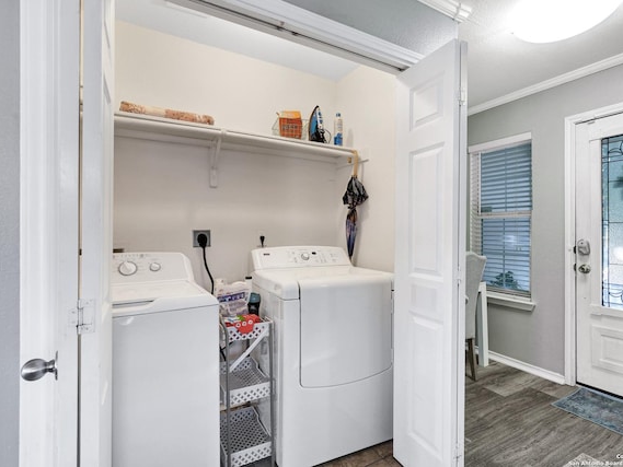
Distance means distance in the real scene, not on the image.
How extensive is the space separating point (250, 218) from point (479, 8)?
1824 mm

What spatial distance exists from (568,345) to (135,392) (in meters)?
2.99

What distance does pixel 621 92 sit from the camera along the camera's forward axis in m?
2.20

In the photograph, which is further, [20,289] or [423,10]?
[423,10]

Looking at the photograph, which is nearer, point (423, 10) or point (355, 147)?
point (423, 10)

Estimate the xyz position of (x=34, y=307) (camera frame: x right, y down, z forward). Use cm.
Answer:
(-65, 18, 74)

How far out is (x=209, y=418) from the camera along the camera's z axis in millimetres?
1360

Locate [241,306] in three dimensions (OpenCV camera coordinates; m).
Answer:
(-0.41, 0.43, 1.81)

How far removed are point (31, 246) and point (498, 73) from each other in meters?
2.99

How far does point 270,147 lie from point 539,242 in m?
2.37

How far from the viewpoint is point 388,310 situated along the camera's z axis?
1796 millimetres

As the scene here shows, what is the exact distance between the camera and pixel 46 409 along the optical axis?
29.2 inches

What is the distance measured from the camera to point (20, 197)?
0.76 metres

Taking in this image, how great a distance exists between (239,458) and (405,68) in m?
2.13

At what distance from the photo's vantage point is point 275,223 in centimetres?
237

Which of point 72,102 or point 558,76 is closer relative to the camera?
point 72,102

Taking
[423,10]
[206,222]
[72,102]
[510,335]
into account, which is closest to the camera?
[72,102]

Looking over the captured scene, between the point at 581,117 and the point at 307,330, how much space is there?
2628 millimetres

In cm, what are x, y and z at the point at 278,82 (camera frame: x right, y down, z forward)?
(-25, -116, 239)

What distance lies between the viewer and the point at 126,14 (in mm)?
1835

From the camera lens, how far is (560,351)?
252 cm

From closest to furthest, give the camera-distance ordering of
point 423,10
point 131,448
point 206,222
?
point 131,448
point 423,10
point 206,222

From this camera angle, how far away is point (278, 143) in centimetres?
204
